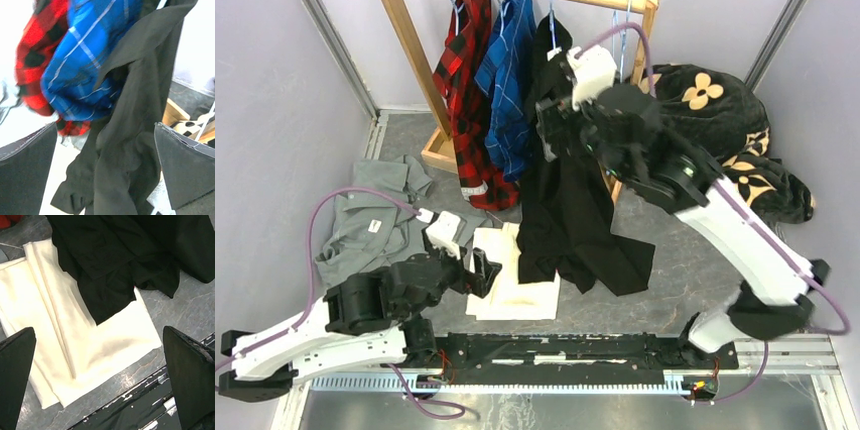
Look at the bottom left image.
Question for the scene: gripper goes 6.2 cm ahead in its facing direction — is the folded cream cloth near (x=69, y=332) still beyond it?
yes
How far left or right of the fingertips is the folded cream cloth near (x=69, y=332)? Answer in a sentence.
To line the gripper up with the folded cream cloth near (x=69, y=332), it needs to move 4.6 cm to the left.
